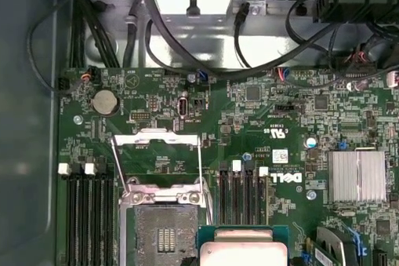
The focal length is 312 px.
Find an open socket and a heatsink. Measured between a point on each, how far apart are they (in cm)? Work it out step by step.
Open socket: at (162, 239), depth ≈ 25.5 cm
Heatsink: at (358, 176), depth ≈ 25.6 cm
Offset in the image plane ≈ 16.9 cm
Depth offset = 25.6 - 25.5 = 0.1 cm
Total distance = √(offset in the image plane² + depth offset²) = √(16.9² + 0.1²) = 16.9 cm
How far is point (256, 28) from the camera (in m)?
0.281
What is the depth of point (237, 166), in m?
0.251
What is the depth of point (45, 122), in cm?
24.2
